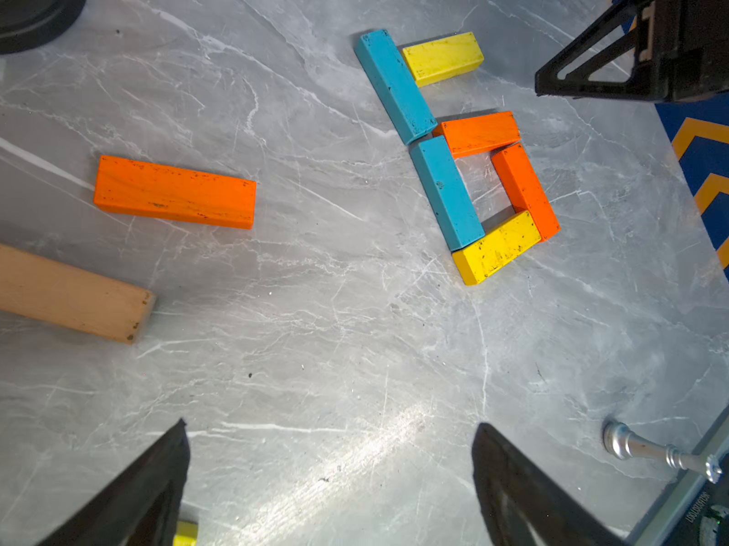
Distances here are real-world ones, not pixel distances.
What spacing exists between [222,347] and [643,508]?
0.426 metres

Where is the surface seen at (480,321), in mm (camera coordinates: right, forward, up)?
(99, 281, -40)

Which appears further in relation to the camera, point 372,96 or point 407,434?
point 372,96

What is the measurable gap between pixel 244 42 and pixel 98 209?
156 mm

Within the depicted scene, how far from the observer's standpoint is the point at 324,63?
0.250 metres

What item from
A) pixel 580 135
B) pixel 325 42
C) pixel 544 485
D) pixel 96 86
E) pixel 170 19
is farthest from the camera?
pixel 580 135

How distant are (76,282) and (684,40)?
1.168ft

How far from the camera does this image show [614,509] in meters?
0.317

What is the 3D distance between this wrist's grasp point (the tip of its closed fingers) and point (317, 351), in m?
0.122

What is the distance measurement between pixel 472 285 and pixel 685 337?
31.5cm

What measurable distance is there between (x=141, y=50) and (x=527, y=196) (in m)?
0.334

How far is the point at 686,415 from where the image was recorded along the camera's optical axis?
384mm

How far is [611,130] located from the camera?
0.408 m

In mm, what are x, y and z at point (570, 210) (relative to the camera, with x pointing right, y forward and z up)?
(219, 354, 64)

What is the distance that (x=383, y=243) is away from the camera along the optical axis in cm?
25.0

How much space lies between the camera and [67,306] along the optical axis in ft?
0.481

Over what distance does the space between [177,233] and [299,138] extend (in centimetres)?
11.1

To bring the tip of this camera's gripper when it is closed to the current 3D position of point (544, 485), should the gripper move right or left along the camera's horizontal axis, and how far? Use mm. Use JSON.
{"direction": "right", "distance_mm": 51}

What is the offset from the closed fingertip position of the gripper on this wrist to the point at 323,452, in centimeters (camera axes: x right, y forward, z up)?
(-1.9, 11.2, -6.5)

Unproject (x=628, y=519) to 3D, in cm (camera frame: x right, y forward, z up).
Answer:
(24.9, 32.3, -21.9)

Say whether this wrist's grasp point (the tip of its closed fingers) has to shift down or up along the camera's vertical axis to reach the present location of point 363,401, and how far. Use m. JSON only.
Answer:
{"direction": "down", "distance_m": 0.038}

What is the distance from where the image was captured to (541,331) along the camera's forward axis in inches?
12.21

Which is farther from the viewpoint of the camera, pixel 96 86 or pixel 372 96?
pixel 372 96

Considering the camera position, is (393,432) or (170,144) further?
(393,432)

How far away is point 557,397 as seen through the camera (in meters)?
0.306

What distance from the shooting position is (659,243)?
0.414 metres

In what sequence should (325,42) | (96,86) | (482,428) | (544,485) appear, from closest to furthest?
(544,485) < (482,428) < (96,86) < (325,42)
